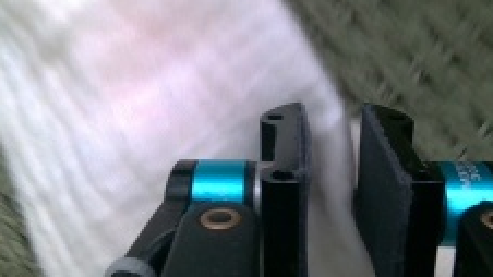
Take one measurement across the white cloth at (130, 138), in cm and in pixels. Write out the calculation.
Actual size ≈ 9.5 cm
Opposite edges: (19, 201), (304, 40)
Size in pixels = sqrt((304 - 19)^2 + (201 - 40)^2) = 327 px
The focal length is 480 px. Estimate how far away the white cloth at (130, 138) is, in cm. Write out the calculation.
Depth = focal length * actual size / size in pixels = 480 * 9.5 / 327 = 13.9 cm
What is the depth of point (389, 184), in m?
0.084
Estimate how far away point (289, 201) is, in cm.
7.9
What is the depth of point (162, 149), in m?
0.134
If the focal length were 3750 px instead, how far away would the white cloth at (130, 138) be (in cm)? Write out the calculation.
Depth = focal length * actual size / size in pixels = 3750 * 9.5 / 327 = 108.9 cm
